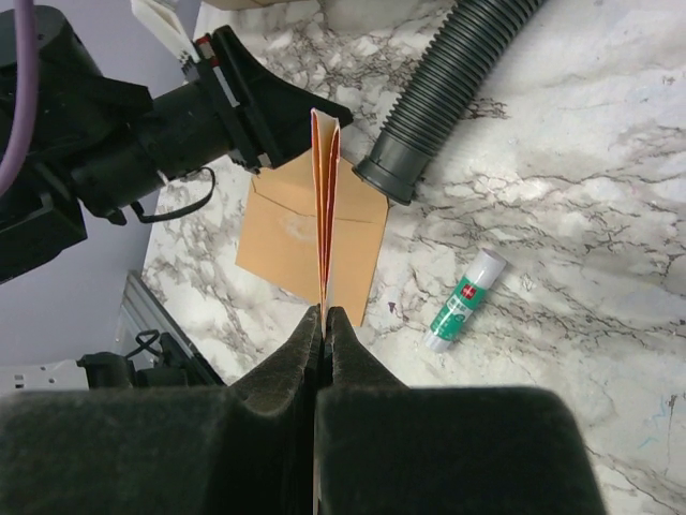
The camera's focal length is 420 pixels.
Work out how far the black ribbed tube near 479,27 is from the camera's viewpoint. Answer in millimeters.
273

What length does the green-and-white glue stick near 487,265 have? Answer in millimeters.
83

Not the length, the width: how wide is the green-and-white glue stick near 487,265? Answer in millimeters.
18

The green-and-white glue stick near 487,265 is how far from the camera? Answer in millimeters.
283

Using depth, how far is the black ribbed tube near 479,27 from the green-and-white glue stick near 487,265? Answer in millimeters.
157

